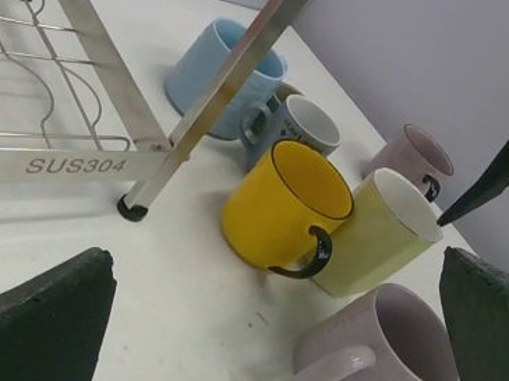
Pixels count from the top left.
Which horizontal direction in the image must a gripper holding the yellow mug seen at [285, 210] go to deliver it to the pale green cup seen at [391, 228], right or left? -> Right
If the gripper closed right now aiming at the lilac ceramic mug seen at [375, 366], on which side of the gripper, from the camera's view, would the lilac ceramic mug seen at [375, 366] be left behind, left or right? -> Right
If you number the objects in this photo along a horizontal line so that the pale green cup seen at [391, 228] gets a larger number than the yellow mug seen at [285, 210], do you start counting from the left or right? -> Left
